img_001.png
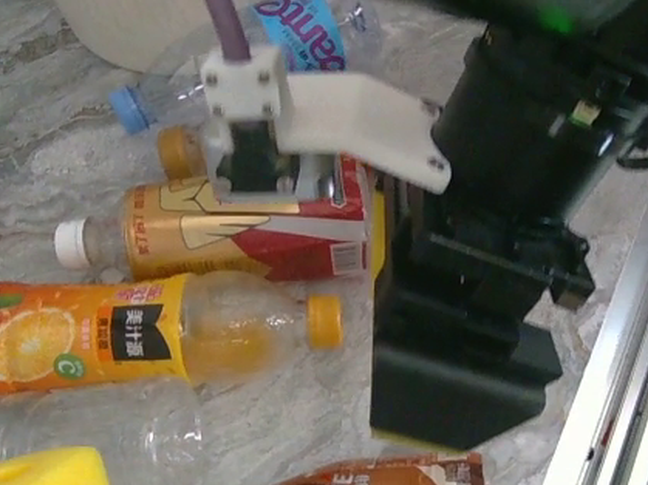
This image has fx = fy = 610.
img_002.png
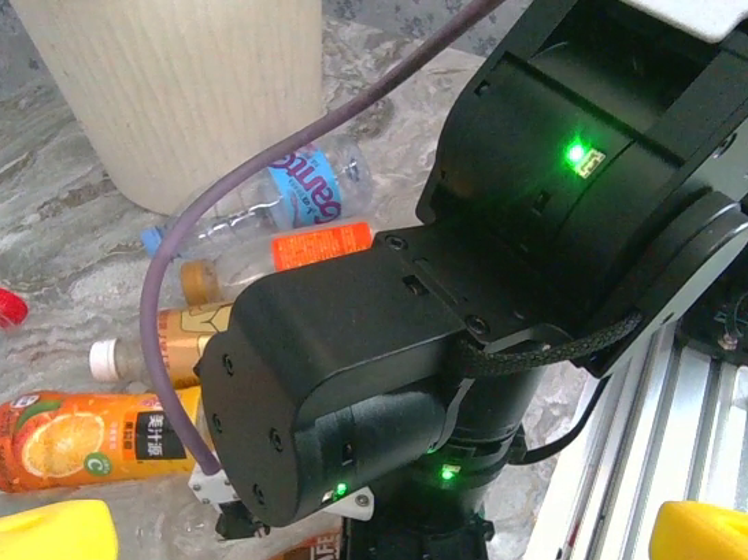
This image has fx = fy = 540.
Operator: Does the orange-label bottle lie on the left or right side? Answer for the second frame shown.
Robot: Left
